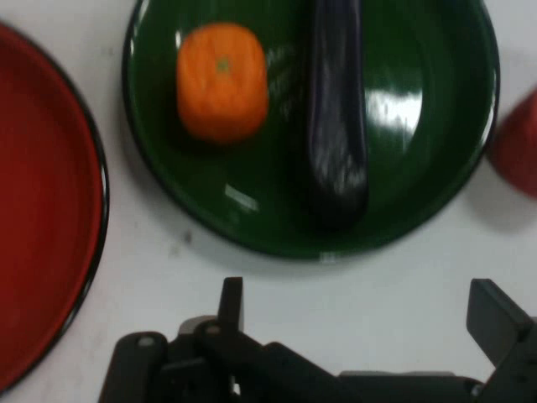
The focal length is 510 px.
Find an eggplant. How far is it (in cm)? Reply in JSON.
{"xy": [336, 135], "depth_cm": 28.9}
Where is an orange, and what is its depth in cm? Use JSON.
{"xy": [222, 81], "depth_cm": 27.7}
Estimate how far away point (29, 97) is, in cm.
31.8
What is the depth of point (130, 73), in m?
0.30
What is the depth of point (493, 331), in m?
0.15
